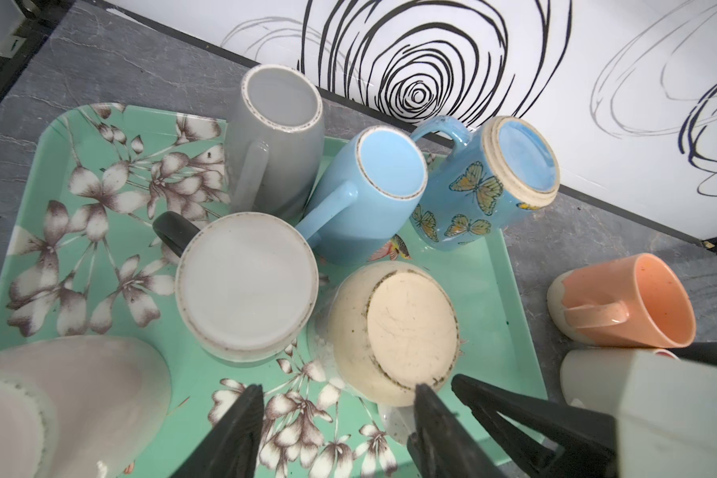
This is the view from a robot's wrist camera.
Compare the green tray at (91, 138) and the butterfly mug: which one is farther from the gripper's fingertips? The green tray
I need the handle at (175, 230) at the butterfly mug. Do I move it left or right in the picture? Right
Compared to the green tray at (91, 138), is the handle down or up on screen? Down
